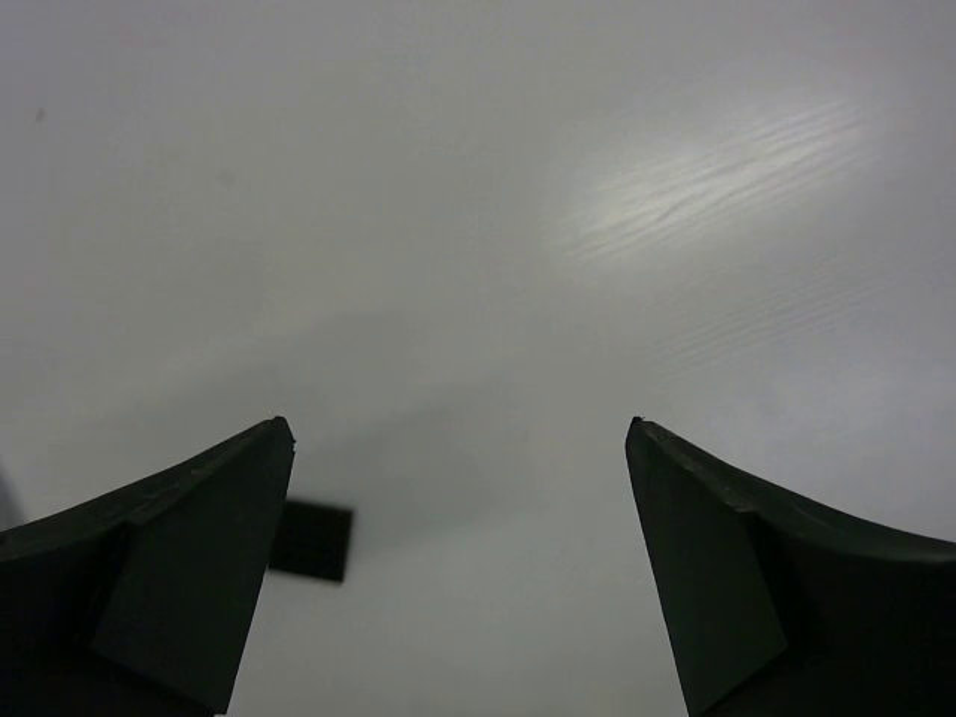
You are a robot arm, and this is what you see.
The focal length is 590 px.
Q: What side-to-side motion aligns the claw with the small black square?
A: Left 9.3 centimeters
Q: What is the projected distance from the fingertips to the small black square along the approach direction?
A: About 6.3 centimeters
